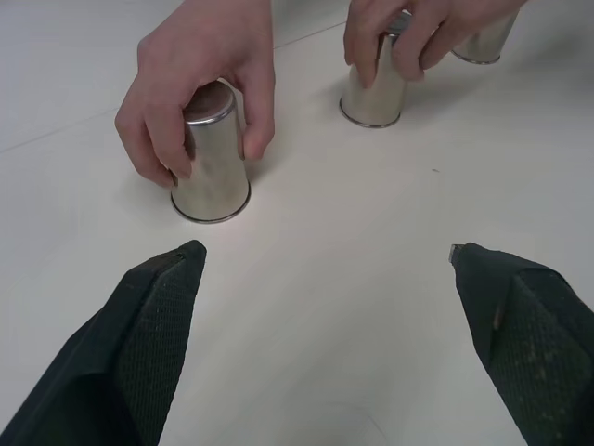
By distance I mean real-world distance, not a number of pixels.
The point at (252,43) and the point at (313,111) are 11.6 cm apart.
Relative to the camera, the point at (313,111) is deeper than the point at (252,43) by 10.8 cm.
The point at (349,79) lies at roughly 30.3 cm from the camera.
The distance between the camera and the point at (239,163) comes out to 24.2 cm.
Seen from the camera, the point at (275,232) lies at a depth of 25.0 cm.
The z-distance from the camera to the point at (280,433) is 17.9 cm.
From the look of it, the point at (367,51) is 26.6 cm from the camera.
